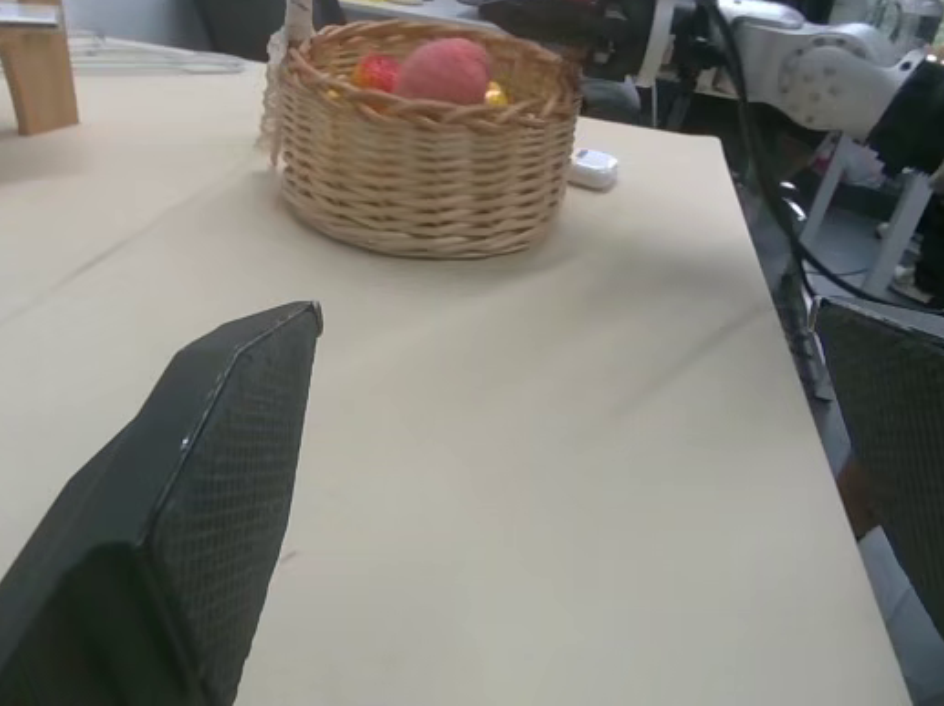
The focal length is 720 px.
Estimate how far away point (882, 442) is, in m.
0.09
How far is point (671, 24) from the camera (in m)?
0.40
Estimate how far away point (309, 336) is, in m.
0.10
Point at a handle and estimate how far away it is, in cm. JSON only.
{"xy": [300, 26], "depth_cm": 42.4}
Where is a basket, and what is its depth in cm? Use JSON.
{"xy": [395, 176], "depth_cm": 37.9}
